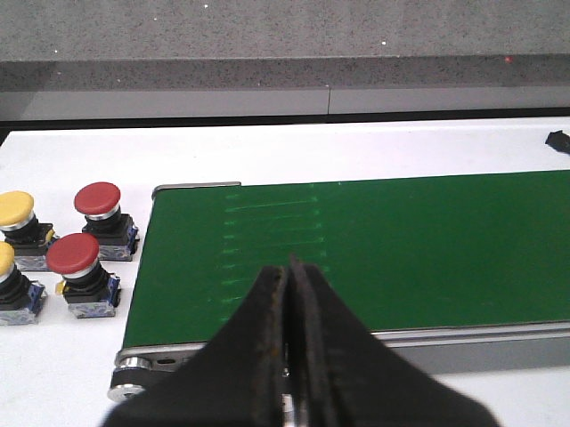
1. Q: distance between the spot at pixel 18,186 and the spot at pixel 398,319? In mm, please. Format: JSON
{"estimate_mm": 436}
2. Q: distance between the spot at pixel 40,84 and the spot at pixel 128,226? In mm, please. Format: JSON
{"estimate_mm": 248}
3. Q: distance between the spot at pixel 156,226 and the spot at pixel 475,80? In mm, please. Format: JSON
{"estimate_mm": 418}
4. Give me the range from the camera to the spot at pixel 475,80. In mm, please. Format: JSON
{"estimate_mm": 541}
5. Camera-to-spot at pixel 398,319 range? In mm, please. Format: JSON
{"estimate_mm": 299}
6. Camera-to-spot at pixel 18,186 range? In mm, please. Format: JSON
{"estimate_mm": 495}
7. am i right that the spot at pixel 128,226 is further from camera than the spot at pixel 245,270
Format: JSON
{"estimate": true}
